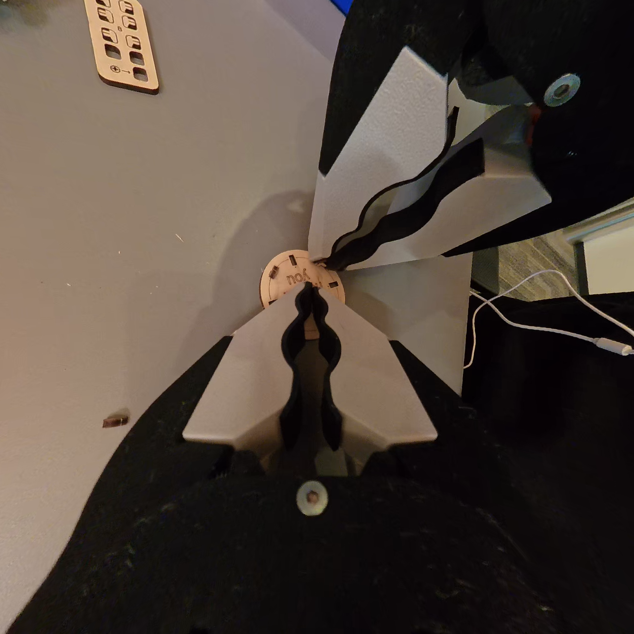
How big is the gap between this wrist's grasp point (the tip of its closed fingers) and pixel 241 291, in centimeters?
4.2

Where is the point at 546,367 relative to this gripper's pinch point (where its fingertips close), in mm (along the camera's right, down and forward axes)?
(157, 49, 29)

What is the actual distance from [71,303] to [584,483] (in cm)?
26.0

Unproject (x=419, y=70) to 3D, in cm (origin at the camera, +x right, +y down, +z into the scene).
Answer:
(2.4, -5.8, 6.3)

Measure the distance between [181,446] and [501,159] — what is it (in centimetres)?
11.9

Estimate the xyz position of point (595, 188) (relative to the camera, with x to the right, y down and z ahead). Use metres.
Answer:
(0.080, -0.037, 0.076)

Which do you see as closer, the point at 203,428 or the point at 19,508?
the point at 203,428

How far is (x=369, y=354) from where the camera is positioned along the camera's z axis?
90 mm

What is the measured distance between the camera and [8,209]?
0.332ft

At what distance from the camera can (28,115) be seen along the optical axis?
11.1 centimetres

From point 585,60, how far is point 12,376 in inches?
7.02

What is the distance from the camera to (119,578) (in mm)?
41

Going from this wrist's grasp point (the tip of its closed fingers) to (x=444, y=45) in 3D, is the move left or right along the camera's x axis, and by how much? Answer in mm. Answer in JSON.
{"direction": "right", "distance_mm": 28}

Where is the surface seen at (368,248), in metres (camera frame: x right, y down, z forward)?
(0.025, -0.033, 0.127)

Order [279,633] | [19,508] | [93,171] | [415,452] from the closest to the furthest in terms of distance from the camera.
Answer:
[279,633] → [415,452] → [19,508] → [93,171]

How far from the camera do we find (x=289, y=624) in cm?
3.7

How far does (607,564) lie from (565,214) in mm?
163

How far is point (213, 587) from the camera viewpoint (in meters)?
0.04

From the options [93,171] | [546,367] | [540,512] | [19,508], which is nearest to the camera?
[19,508]

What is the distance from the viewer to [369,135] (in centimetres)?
7.8

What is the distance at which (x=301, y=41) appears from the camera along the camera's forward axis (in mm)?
200

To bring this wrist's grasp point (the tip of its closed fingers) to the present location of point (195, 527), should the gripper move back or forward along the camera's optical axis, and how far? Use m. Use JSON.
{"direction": "back", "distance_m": 0.106}

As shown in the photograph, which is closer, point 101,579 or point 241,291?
point 101,579

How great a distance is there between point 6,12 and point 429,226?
201 millimetres

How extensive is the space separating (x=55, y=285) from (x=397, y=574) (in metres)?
0.14

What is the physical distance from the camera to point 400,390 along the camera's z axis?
0.08 meters

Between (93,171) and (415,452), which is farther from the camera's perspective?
(93,171)
